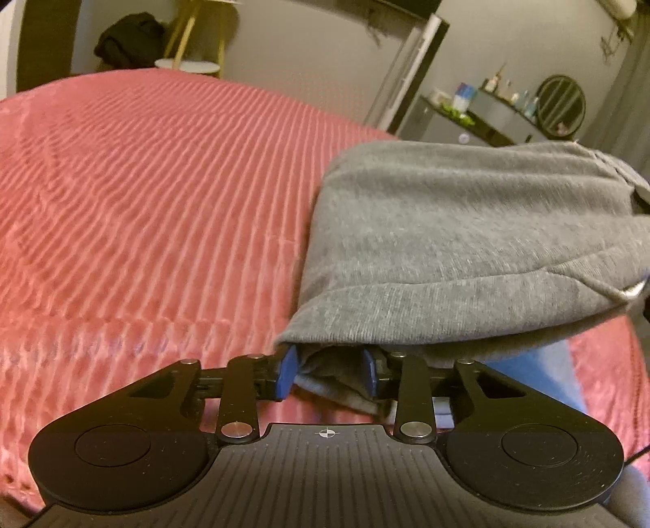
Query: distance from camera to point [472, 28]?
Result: Roughly 115.3 cm
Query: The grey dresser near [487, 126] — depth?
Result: Roughly 131.5 cm
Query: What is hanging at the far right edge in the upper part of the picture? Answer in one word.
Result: Curtain
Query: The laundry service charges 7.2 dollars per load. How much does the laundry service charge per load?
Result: 7.2 dollars
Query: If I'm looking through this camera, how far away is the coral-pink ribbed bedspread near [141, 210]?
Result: Roughly 21.8 cm
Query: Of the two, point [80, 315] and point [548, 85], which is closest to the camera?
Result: Point [80, 315]
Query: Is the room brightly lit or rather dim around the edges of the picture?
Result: Rather dim
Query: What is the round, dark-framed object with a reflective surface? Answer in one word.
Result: Mirror
